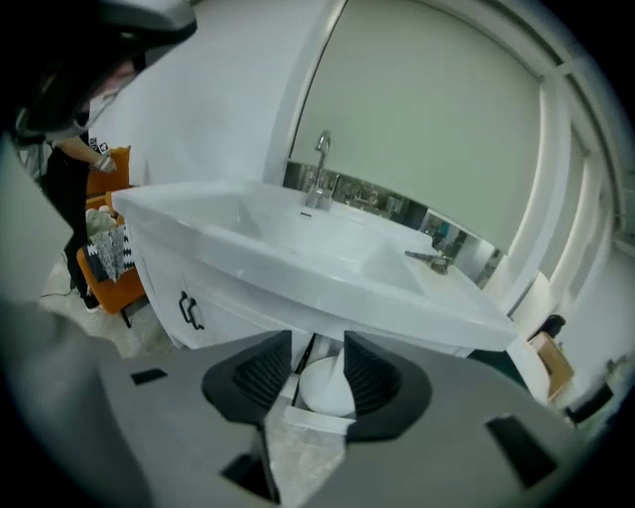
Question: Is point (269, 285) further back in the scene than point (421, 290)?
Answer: No

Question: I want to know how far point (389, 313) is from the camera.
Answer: Its depth is about 0.147 meters.

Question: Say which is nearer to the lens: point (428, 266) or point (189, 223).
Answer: It looks like point (189, 223) is nearer.

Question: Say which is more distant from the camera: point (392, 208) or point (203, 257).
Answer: Point (392, 208) is deeper.

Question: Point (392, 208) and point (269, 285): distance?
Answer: Close to 0.929 meters.

